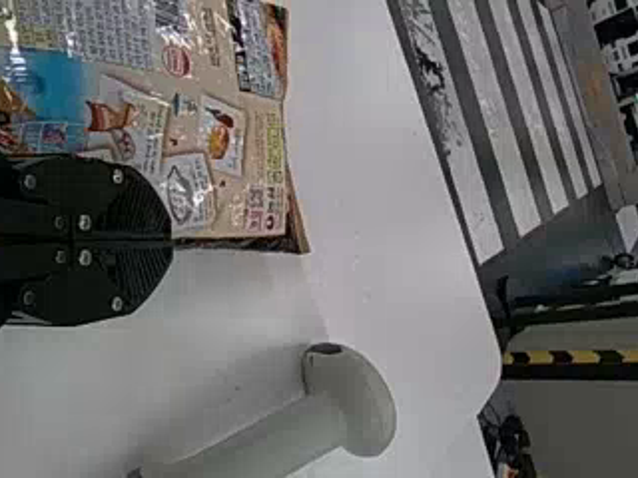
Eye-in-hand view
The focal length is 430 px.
true distance pixel <174, 263> to pixel <599, 417> ... 7.5 ft
distance from camera to pixel <174, 263> ... 0.8 ft
depth of pixel <176, 88> ... 0.7 ft
camera depth of pixel <615, 72> ... 24.4 ft
camera depth of pixel <337, 435> ... 0.8 ft
measured depth of pixel <585, 267> ... 13.0 ft
nearest pick (pixel <599, 417>, pixel <577, 116>) ... pixel <599, 417>
